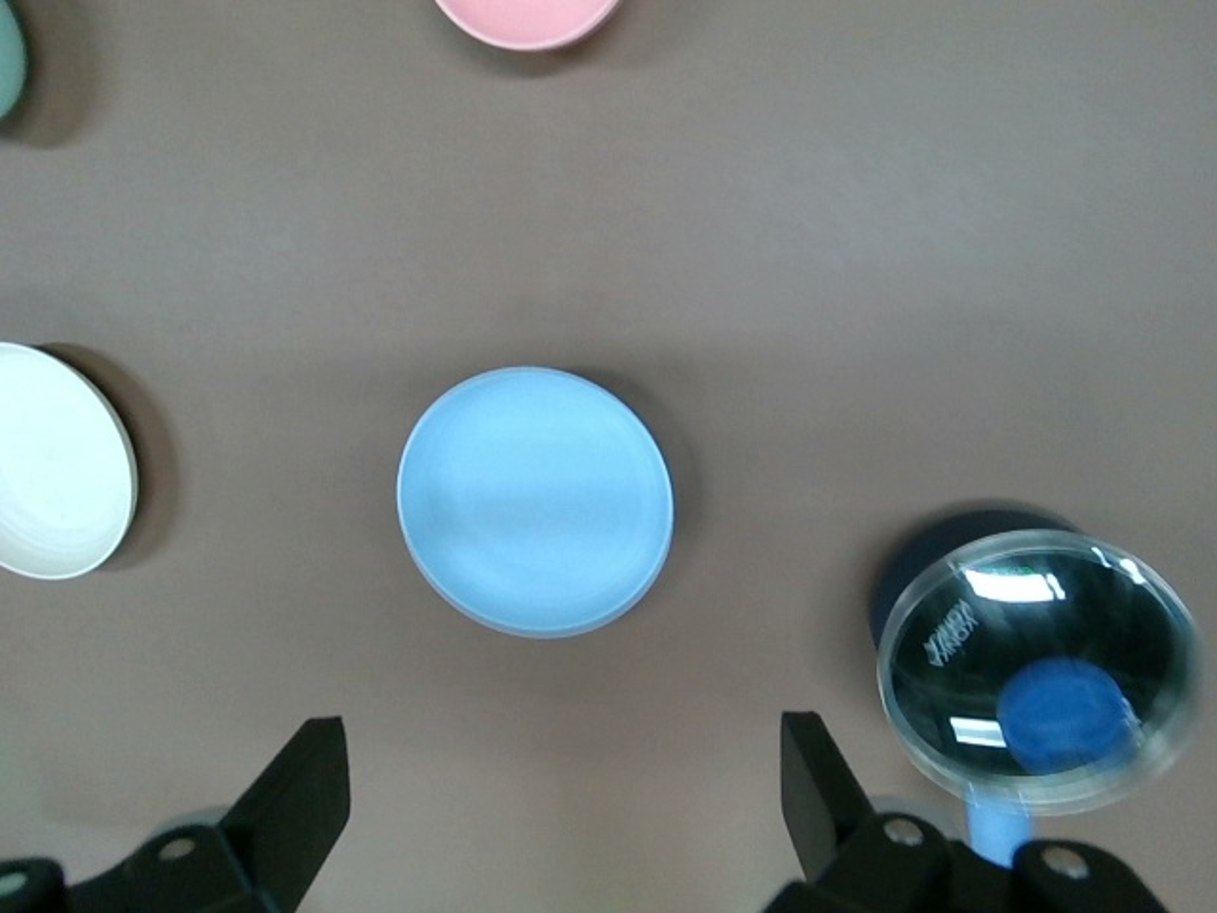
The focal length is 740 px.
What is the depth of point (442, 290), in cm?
52.4
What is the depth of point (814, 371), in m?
0.489
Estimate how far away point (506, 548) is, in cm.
55.3
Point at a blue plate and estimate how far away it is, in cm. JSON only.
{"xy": [535, 485], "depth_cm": 54.0}
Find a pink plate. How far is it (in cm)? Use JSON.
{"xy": [497, 29], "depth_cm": 45.6}
